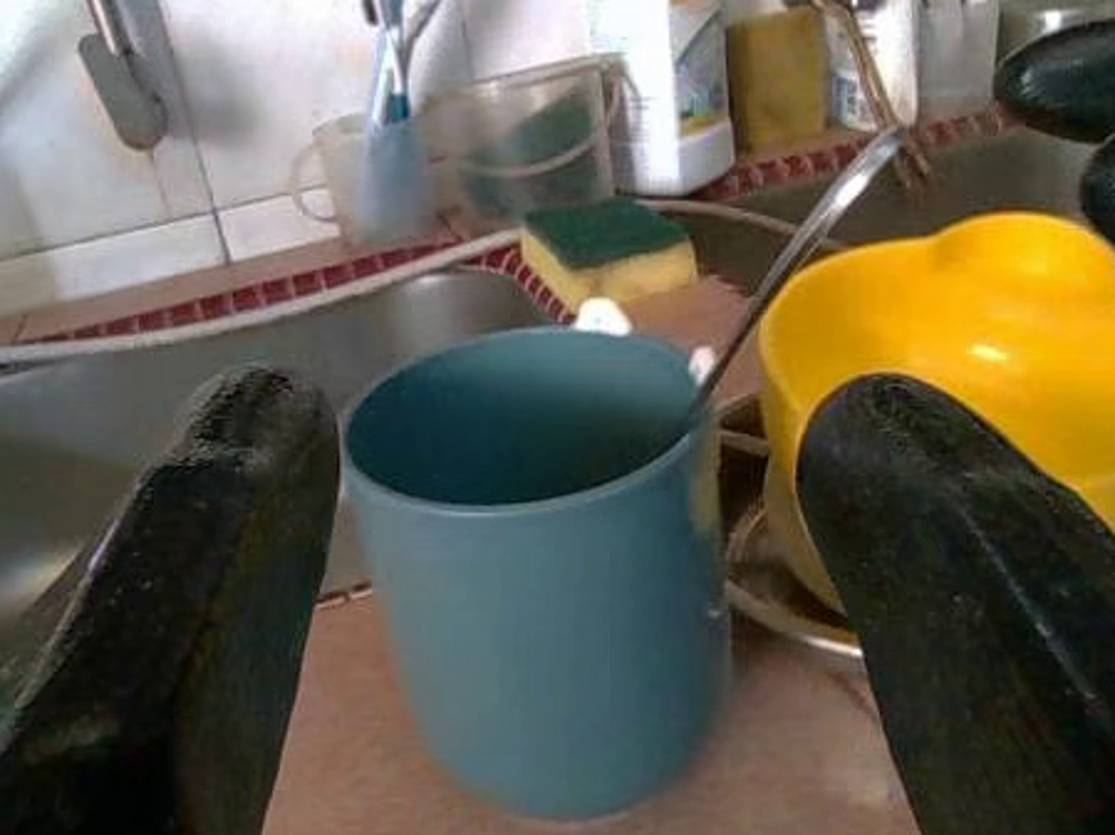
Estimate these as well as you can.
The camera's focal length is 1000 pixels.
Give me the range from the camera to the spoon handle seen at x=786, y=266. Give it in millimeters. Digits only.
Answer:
190
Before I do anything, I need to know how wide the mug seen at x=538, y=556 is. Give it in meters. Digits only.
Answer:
0.073
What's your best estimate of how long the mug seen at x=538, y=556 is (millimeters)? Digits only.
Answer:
117
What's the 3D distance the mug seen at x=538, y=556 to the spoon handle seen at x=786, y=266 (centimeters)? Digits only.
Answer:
7.2
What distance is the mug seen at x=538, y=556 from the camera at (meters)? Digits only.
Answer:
0.186
